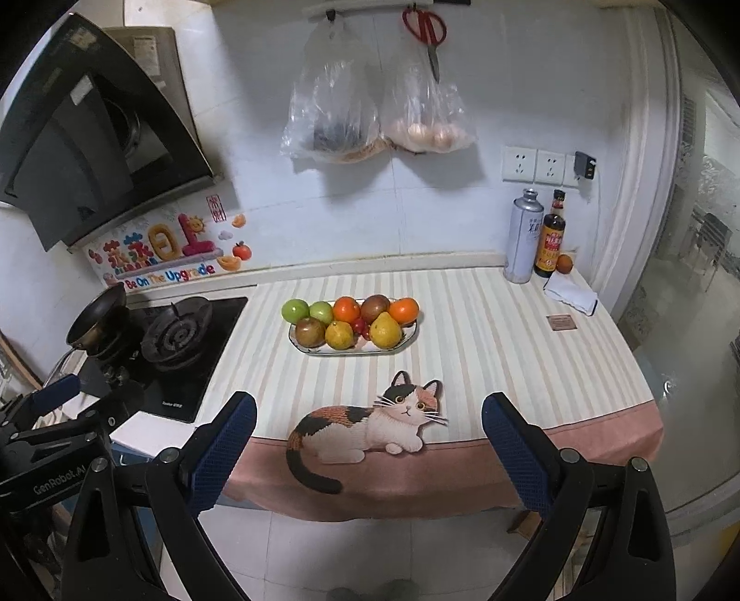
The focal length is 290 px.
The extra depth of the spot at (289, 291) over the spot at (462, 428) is 33.2 cm.
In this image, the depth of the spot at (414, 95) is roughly 39.6 cm.
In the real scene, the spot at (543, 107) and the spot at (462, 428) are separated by 70.4 cm, point to point.
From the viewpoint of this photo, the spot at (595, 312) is 56.8 cm away.
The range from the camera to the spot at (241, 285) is 82.0 cm.
